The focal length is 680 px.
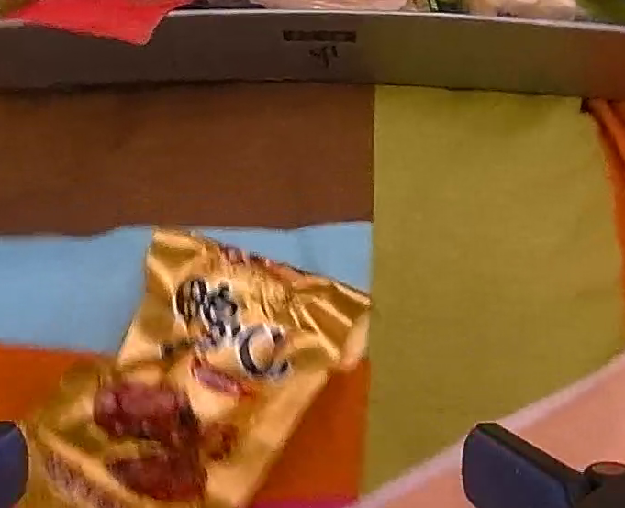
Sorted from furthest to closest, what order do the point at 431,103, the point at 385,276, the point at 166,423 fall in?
1. the point at 431,103
2. the point at 385,276
3. the point at 166,423

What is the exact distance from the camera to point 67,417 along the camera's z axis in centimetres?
17.1

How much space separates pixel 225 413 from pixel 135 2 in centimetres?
13.9

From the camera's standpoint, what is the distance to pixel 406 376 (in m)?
0.188

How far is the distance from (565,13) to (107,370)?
18.3 centimetres

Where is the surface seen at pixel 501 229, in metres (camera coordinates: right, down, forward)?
(0.057, -0.007, 0.200)

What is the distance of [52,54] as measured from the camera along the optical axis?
22.9cm

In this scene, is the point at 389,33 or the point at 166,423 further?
the point at 389,33

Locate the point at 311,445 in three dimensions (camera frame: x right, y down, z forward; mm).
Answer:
(0, 53, 184)

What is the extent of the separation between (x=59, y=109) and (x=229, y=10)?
8.2cm

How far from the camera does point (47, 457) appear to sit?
16.7cm

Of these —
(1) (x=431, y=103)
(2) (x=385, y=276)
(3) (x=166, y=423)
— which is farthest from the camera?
(1) (x=431, y=103)

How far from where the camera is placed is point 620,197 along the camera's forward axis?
20.1cm

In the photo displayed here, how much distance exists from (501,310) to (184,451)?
0.317 feet

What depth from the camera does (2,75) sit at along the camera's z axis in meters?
0.241

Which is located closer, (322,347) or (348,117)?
(322,347)

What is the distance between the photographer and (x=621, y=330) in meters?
0.184

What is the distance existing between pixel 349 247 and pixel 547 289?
6.0 centimetres

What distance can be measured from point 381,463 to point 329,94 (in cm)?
12.3

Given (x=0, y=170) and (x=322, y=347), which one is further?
(x=0, y=170)

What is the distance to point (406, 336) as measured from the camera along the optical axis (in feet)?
0.626

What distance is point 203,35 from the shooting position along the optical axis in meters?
0.215

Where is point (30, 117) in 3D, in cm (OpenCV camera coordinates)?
(-11.1, -5.5, 25.0)
